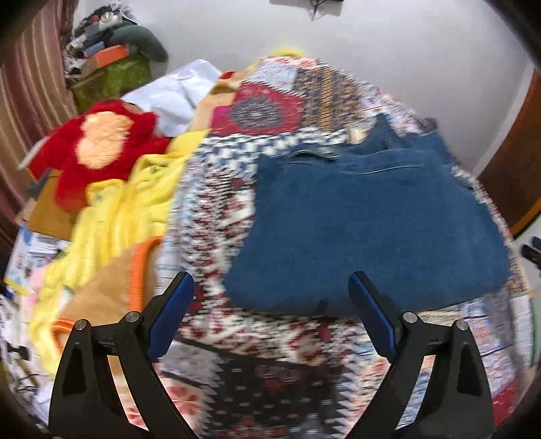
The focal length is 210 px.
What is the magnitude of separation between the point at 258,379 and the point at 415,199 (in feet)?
0.95

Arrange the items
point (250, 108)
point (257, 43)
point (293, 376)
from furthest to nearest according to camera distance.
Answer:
point (257, 43) → point (250, 108) → point (293, 376)

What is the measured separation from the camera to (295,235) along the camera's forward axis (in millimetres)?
214

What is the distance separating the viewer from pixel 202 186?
0.825 feet

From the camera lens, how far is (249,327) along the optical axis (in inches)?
7.78

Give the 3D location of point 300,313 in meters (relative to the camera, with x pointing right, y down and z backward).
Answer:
(0.027, 0.090, -0.177)

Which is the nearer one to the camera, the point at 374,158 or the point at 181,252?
the point at 181,252

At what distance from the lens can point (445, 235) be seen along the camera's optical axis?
0.20 metres

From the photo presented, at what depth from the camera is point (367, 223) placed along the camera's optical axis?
21.8cm

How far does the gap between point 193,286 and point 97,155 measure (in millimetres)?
356

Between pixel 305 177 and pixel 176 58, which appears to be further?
pixel 176 58

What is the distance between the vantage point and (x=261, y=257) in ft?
0.66

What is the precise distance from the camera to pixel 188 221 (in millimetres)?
231

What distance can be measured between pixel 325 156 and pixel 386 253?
141 mm

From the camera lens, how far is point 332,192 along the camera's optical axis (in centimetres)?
24.0

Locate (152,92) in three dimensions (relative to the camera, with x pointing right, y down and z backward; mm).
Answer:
(-394, -414, -511)

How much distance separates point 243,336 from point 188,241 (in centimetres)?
12.2

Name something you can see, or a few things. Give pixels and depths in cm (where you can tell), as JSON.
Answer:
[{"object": "patchwork bedspread", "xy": [209, 215], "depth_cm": 23.9}, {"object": "yellow cloth", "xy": [115, 215], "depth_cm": 18.6}, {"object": "red plush toy", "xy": [94, 145]}, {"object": "orange-trimmed bag", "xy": [112, 286], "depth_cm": 12.8}, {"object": "cluttered green box", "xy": [112, 75]}]
